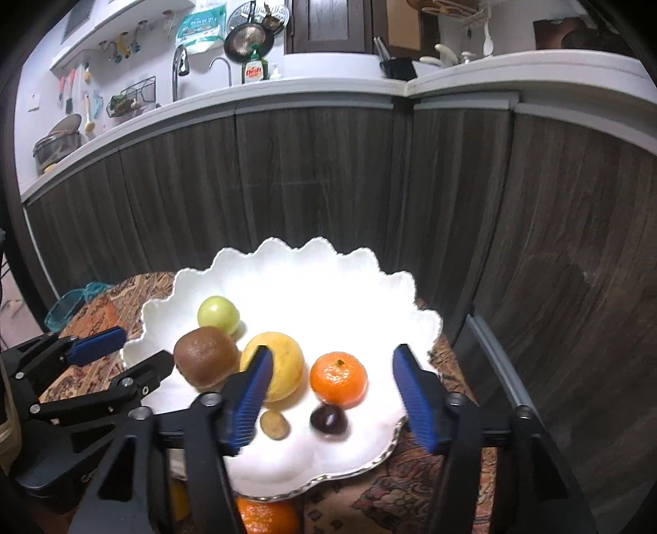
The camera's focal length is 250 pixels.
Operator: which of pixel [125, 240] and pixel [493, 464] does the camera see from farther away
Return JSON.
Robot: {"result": "pixel [125, 240]"}
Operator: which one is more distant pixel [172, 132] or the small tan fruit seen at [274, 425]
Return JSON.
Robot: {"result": "pixel [172, 132]"}
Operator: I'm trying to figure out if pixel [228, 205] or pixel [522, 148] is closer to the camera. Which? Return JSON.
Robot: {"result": "pixel [522, 148]"}
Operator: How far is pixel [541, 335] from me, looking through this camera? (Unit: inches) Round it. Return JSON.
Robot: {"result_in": 9}
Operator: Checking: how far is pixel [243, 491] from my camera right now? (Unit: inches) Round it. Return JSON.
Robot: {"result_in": 4}
